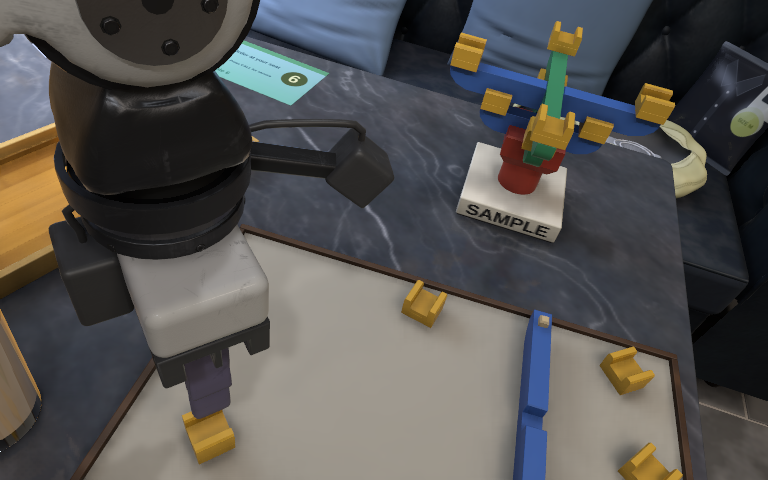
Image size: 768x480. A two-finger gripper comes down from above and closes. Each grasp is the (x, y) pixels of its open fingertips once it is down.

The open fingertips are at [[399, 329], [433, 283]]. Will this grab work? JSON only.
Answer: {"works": true}

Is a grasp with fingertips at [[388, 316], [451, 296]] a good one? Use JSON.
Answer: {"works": true}

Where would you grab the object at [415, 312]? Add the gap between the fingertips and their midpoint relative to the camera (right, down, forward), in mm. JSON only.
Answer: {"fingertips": [[397, 294], [449, 321]], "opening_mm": 52, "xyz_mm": [35, 61, 493]}

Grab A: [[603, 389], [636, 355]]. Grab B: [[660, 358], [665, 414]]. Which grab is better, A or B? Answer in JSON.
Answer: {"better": "A", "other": "misses"}

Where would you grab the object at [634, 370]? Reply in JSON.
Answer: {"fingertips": [[601, 381], [645, 367]]}

